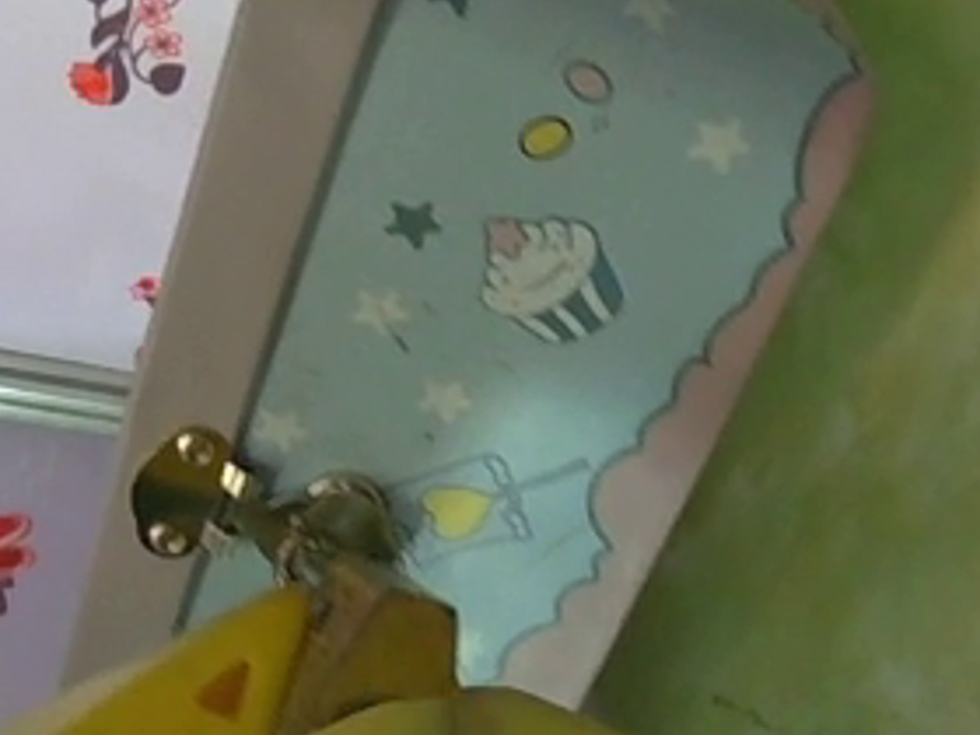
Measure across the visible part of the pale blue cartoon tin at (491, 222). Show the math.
Physical size: about 8.0 cm
Endpoints: (223, 88), (755, 354)
Size in the image = sqrt((755 - 223)^2 + (354 - 88)^2) = 595 px
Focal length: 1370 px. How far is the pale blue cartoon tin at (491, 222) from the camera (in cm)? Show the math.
Depth = focal length * physical size / size in the image = 1370 * 8.0 / 595 = 18.4 cm
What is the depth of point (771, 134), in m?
0.17
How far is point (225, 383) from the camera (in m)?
0.18
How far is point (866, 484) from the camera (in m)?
0.20
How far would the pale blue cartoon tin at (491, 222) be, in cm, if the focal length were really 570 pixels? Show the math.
Depth = focal length * physical size / size in the image = 570 * 8.0 / 595 = 7.7 cm
